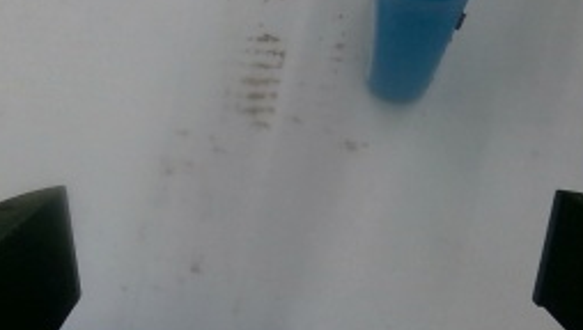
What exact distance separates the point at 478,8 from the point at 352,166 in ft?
0.47

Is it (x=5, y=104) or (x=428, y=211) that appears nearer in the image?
(x=428, y=211)

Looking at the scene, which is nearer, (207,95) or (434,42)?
(434,42)

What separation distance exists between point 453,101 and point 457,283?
126mm

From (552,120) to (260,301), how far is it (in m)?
0.24

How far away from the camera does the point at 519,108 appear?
1.171 ft

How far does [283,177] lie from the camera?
365 millimetres

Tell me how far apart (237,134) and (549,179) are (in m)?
0.22

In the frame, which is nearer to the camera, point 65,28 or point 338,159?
point 338,159

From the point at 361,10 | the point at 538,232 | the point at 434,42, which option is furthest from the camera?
the point at 361,10

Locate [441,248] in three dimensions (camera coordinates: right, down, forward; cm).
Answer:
(10.3, 5.8, 34.8)

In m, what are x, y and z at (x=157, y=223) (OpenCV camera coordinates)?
(-0.102, 0.044, 0.370)

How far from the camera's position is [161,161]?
377mm

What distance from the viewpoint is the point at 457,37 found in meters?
0.37

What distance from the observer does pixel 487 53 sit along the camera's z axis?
0.36m

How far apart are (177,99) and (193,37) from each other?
50 mm

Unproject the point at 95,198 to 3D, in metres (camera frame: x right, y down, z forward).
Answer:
(-0.154, 0.026, 0.379)

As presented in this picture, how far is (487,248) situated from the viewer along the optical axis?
0.34 m

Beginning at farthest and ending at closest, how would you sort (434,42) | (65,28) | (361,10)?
1. (65,28)
2. (361,10)
3. (434,42)

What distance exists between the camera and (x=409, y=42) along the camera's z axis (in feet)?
0.88

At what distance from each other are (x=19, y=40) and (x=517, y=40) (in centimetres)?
38.7

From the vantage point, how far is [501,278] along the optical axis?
1.120 ft

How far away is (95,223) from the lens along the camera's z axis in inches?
14.79
